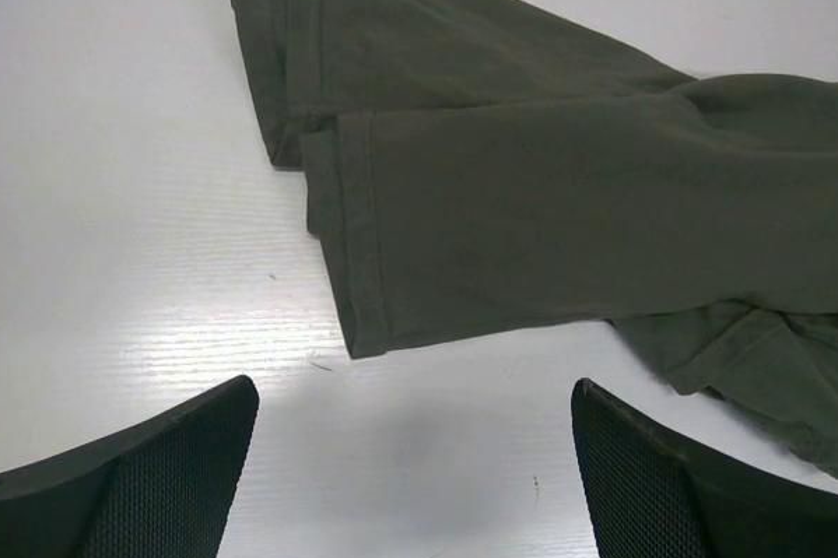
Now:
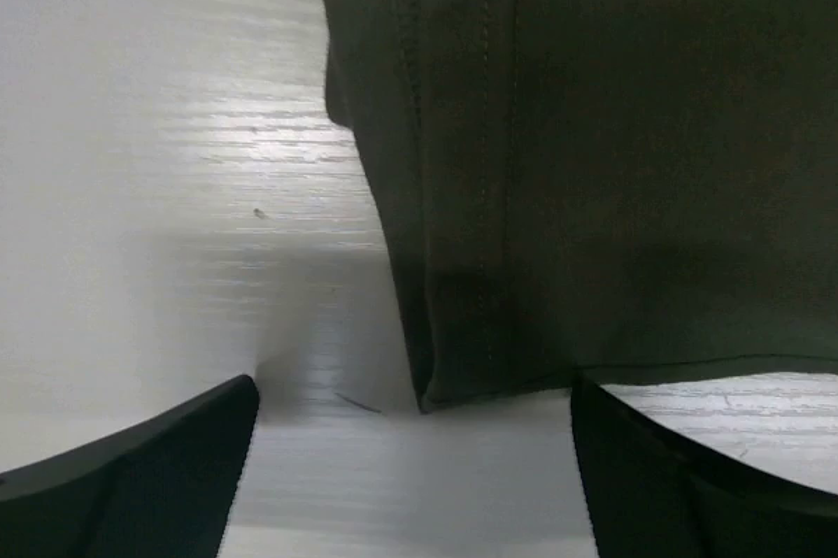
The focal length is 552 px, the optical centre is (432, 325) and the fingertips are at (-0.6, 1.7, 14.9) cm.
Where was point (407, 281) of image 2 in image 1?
[341, 295]
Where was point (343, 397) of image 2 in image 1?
[312, 364]
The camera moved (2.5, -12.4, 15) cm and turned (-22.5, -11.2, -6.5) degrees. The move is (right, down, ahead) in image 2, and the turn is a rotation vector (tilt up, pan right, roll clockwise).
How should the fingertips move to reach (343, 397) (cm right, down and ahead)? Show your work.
In image 1: (312, 364)
Lens distortion: small
Without the rotation = (312, 364) rotated by (22.5, 11.2, 6.5) degrees = (428, 134)
Shift in y = 134 - 397 = -263 px
Pixels from centre = 134 - 325 = -191 px
Depth = (focal length * move down - pixels from centre * move ahead) / shift = (552 * (-12.4) - (-191) * 15) / (-263) = (-6844.8 - (-2865)) / (-263) = -3979.8 / (-263) = 15.1 cm
Right of the camera = (x - centre x) * depth / focal length = (343 - 432) * 15.1 / 552 = -2.4 cm
Down from the camera = (y - centre y) * depth / focal length = (397 - 325) * 15.1 / 552 = 2.0 cm
From the fingertips = (right, down, depth) - fingertips = (-2.4, 2.0, 15.1) - (-0.6, 1.7, 14.9) = (-1.8, 0.3, 0.2) cm
Is that point where the fingertips would close? yes
